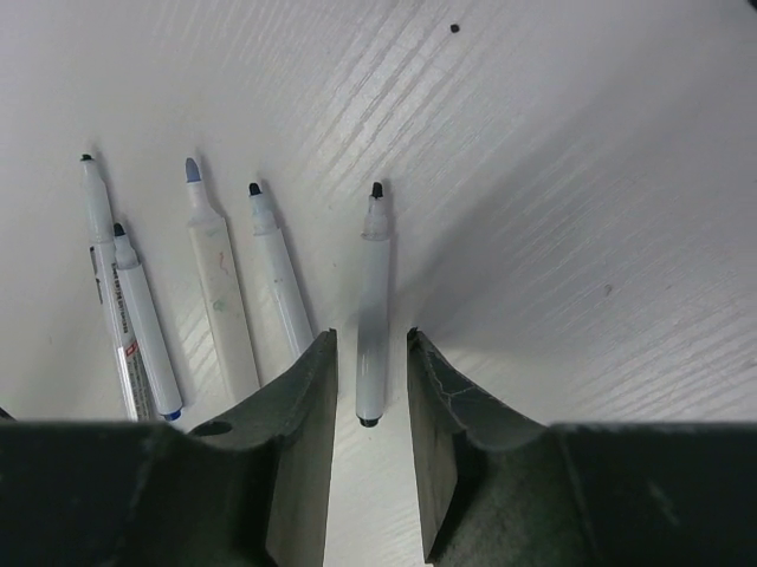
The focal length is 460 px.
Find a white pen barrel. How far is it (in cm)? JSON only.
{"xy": [208, 235], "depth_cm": 15.2}
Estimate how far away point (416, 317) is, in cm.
14.8
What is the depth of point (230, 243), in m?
0.157
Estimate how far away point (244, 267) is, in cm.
16.0
